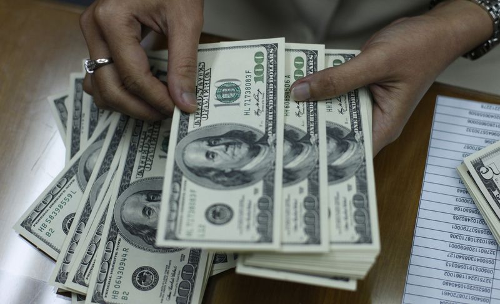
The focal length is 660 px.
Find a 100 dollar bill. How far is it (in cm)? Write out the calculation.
Position in the image: (227, 152)
Edges: (210, 248), (248, 42)
Apparent span = √((248 − 210)² + (248 − 42)²) = 209 px
Actual span ≈ 13.4 cm
Distance = focal length × actual span ÷ apparent span = 660 × 13.4 ÷ 209 = 42.3 cm
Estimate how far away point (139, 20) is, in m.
0.454
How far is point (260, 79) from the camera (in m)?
0.452
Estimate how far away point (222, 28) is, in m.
0.564
